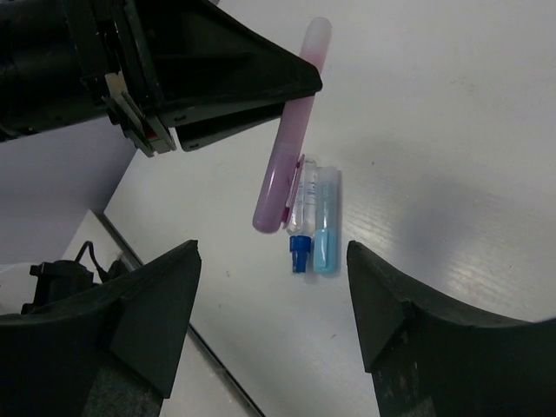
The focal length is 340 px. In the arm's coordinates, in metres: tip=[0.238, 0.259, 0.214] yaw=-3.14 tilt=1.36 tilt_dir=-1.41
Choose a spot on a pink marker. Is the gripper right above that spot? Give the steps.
Pink marker: pixel (273, 210)
Going straight down, the gripper lands at: (414, 306)
Offset right in the picture: about -0.003 m
Offset up in the picture: about 0.021 m
Picture right, in the arm's axes = (cos(yaw), sin(yaw)) = (cos(-3.14), sin(-3.14)) = (-1.000, -0.002)
Picture up, in the arm's axes = (-sin(yaw), cos(yaw)) = (0.002, -1.000)
Move = offset right * picture right + offset up * picture up = -0.003 * (-1.000, -0.002) + 0.021 * (0.002, -1.000) = (0.003, -0.021) m
Goal = tip + move = (0.238, 0.259) + (0.003, -0.021) = (0.241, 0.238) m
Distance to move = sqrt(0.003^2 + (-0.021)^2) = 0.021 m
Lined up (within 0.02 m)? 0.021 >= 0.02, so no
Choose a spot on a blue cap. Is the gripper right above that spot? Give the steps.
Blue cap: pixel (300, 243)
Going straight down, the gripper lands at: (414, 306)
Offset right in the picture: about -0.099 m
Offset up in the picture: about 0.068 m
Picture right, in the arm's axes = (cos(yaw), sin(yaw)) = (cos(-3.14), sin(-3.14)) = (-1.000, -0.002)
Picture up, in the arm's axes = (-sin(yaw), cos(yaw)) = (0.002, -1.000)
Move = offset right * picture right + offset up * picture up = -0.099 * (-1.000, -0.002) + 0.068 * (0.002, -1.000) = (0.099, -0.068) m
Goal = tip + move = (0.238, 0.259) + (0.099, -0.068) = (0.337, 0.191) m
Distance to move = sqrt(0.099^2 + (-0.068)^2) = 0.120 m
Lined up (within 0.02 m)? 0.120 >= 0.02, so no
